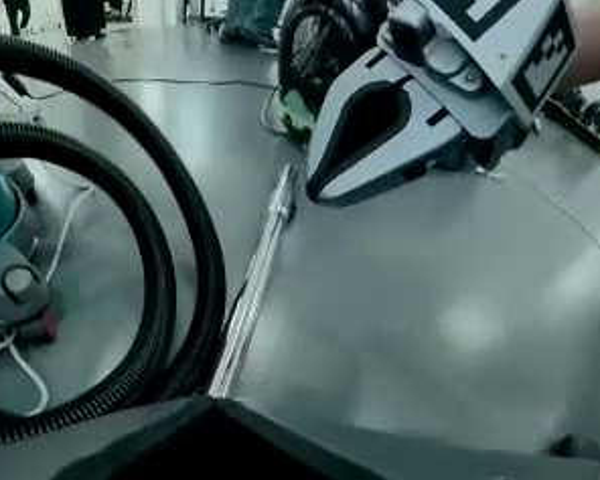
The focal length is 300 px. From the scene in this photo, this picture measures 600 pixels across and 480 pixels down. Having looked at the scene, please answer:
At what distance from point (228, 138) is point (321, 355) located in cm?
59.5

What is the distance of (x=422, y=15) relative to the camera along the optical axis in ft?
0.55

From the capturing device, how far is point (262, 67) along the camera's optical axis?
4.643ft

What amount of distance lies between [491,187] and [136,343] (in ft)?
3.47

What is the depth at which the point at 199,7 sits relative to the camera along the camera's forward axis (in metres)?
2.81

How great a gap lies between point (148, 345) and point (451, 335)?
43.9 centimetres

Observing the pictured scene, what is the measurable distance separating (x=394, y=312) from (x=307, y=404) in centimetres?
20.6

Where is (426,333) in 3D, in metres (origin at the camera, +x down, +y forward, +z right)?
(0.137, 0.462, 0.195)

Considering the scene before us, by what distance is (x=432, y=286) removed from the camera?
540 mm

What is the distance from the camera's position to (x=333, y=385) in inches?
14.28

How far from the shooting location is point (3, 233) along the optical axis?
0.25 meters

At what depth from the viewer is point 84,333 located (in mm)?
308

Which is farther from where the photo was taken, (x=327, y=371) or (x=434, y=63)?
(x=327, y=371)

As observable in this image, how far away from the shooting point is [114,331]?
1.067 feet

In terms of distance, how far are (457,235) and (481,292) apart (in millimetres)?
154

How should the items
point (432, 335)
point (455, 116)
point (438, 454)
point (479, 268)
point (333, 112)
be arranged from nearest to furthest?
1. point (455, 116)
2. point (333, 112)
3. point (438, 454)
4. point (432, 335)
5. point (479, 268)

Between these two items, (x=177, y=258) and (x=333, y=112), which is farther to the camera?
(x=177, y=258)

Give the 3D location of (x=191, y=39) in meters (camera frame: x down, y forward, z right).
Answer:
(-1.433, 1.848, -0.682)

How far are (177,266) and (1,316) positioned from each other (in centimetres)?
25.1

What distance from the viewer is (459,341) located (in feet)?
1.53

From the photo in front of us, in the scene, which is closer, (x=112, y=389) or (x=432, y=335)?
(x=112, y=389)

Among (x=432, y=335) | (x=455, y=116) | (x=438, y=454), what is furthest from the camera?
(x=432, y=335)

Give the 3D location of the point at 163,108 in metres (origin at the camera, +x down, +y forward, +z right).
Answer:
(-0.420, 0.845, -0.405)
